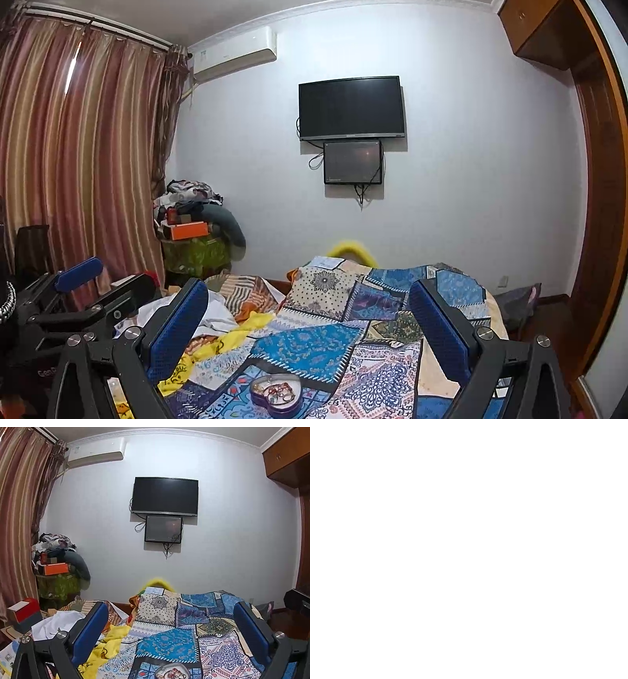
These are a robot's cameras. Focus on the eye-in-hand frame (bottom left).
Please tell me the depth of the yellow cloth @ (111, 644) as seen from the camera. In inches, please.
Approximately 20.8 inches.

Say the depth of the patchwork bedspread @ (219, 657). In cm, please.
Approximately 35.2 centimetres.

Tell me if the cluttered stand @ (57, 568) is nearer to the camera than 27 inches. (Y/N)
N.

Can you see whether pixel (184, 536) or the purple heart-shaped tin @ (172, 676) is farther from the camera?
Pixel (184, 536).

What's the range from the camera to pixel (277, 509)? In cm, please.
Approximately 154.4 centimetres.

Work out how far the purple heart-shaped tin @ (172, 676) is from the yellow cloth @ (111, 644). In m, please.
Approximately 0.323 metres.

